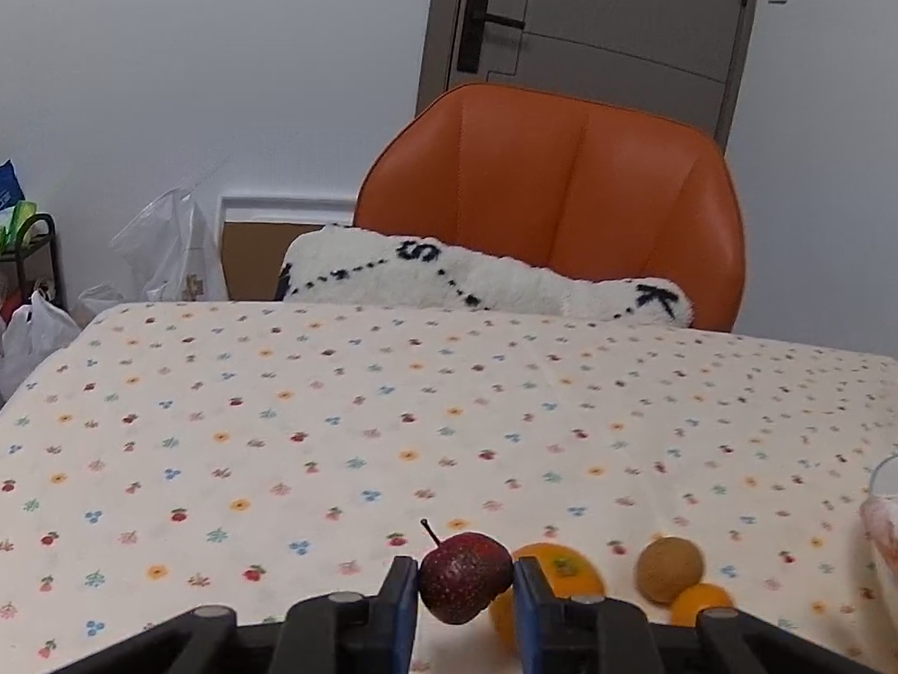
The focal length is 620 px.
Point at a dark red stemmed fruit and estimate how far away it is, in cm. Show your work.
Pixel: (467, 568)
Opposite edges: (464, 622), (467, 532)
Span in the image = sqrt((467 - 464)^2 + (622 - 532)^2) = 90 px
Physical span ≈ 2.3 cm
Depth = focal length * physical span / span in the image = 620 * 2.3 / 90 = 15.8 cm
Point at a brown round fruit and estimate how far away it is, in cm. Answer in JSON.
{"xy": [669, 565], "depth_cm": 21.6}
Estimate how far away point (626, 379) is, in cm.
38.0
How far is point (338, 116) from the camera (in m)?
1.399
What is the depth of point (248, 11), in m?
1.193
